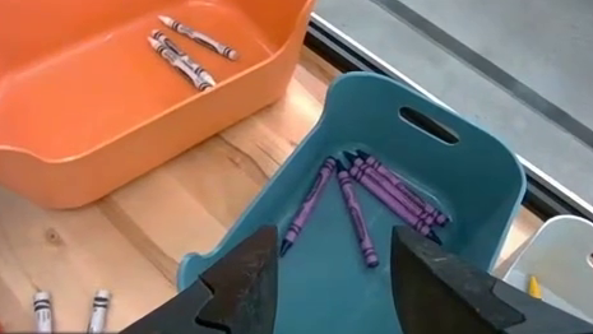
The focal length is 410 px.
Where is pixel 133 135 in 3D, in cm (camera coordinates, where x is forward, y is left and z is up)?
(26.7, 10.4, 2.0)

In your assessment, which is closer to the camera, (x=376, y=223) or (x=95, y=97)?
(x=376, y=223)

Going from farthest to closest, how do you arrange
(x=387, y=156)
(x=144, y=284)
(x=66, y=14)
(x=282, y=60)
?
(x=66, y=14) > (x=387, y=156) > (x=282, y=60) > (x=144, y=284)

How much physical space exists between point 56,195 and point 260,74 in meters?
0.163

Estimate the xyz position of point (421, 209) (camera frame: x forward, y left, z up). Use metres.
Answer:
(0.319, -0.097, -0.033)

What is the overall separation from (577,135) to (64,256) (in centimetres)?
164.6

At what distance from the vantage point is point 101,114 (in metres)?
0.353

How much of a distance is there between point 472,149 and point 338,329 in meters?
0.154

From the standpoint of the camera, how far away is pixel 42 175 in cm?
24.8

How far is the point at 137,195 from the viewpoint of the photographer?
32.1 cm

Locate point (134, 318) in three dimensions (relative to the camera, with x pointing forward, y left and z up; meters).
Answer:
(0.277, 0.109, -0.102)

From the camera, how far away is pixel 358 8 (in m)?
1.733

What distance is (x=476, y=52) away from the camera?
64.26 inches

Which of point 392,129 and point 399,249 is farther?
point 392,129

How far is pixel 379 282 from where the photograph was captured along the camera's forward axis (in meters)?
0.294

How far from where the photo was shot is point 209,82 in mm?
367

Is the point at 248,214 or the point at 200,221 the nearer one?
the point at 248,214

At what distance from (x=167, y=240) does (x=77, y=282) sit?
0.066 meters

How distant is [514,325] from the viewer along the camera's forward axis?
0.193 ft

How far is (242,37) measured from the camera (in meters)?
0.405

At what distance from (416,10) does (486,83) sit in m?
0.444

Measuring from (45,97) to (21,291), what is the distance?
6.49 inches

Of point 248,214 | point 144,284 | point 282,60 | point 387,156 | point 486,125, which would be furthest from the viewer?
point 486,125
